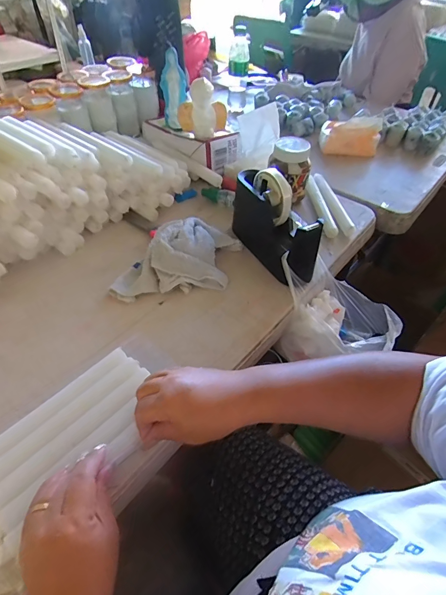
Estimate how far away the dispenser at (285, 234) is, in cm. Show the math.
Edges: (240, 172), (308, 282)
Actual span ~ 20.0 cm
Apparent span = sqrt((308 - 240)**2 + (282 - 172)**2) = 129 px
Focal length ~ 340 px
Depth = focal length * actual span / apparent span = 340 * 20.0 / 129 = 52.7 cm
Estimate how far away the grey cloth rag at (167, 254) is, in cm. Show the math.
Edges: (109, 289), (225, 274)
Actual span ~ 18.2 cm
Apparent span = sqrt((225 - 109)**2 + (289 - 274)**2) = 117 px
Depth = focal length * actual span / apparent span = 340 * 18.2 / 117 = 52.9 cm
